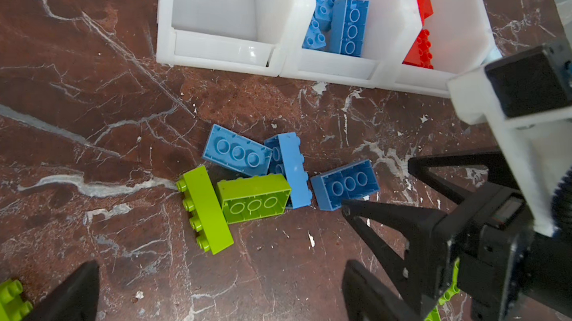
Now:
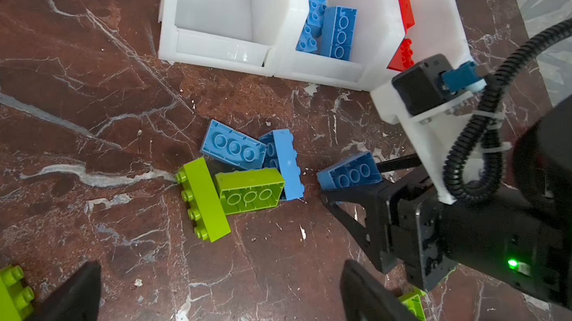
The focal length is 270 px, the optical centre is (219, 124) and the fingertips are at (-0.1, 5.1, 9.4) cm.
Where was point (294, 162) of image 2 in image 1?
[301, 167]
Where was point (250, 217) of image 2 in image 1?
[255, 225]
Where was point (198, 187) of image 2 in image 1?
[199, 197]
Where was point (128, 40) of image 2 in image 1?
[126, 43]
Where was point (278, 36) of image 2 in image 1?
[283, 34]
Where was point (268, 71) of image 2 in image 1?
[273, 71]
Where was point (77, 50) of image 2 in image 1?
[73, 55]
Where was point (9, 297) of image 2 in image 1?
[5, 315]
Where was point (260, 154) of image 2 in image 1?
[265, 159]
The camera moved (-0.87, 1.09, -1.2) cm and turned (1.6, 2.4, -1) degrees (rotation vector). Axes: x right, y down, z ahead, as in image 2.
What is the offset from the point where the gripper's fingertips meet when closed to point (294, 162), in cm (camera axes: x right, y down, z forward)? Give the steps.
Match in image 1: (301, 167)
Lens distortion: small
Without the rotation = (301, 167) rotated by (-1.6, -2.4, 1) degrees = (288, 176)
Disparity in y = 176 - 162 = 14 px
Pixels from centre = 176 - 124 = 52 px
Depth = (focal length × move down - pixels from centre × move ahead) / disparity = (270 × 1.09 - 52 × (-1.2)) / 14 = (294.3 - (-62.4)) / 14 = 356.7 / 14 = 25.5 cm
Right of the camera ≈ 7.1 cm
Down from the camera ≈ 3.3 cm
From the fingertips = (right, down, depth) - fingertips = (7.1, 3.3, 25.5) - (-0.1, 5.1, 9.4) = (7.2, -1.8, 16.1) cm
Is that point where the fingertips would close? no
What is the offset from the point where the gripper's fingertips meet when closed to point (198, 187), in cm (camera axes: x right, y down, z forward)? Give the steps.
Match in image 1: (199, 197)
Lens distortion: small
Without the rotation = (199, 197) rotated by (-1.6, -2.4, 1) degrees = (186, 205)
Disparity in y = 205 - 187 = 18 px
Pixels from centre = 205 - 124 = 81 px
Depth = (focal length × move down - pixels from centre × move ahead) / disparity = (270 × 1.09 - 81 × (-1.2)) / 18 = (294.3 - (-97.2)) / 18 = 391.5 / 18 = 21.8 cm
Right of the camera ≈ -1.7 cm
Down from the camera ≈ 4.7 cm
From the fingertips = (right, down, depth) - fingertips = (-1.7, 4.7, 21.8) - (-0.1, 5.1, 9.4) = (-1.6, -0.4, 12.4) cm
Is that point where the fingertips would close? no
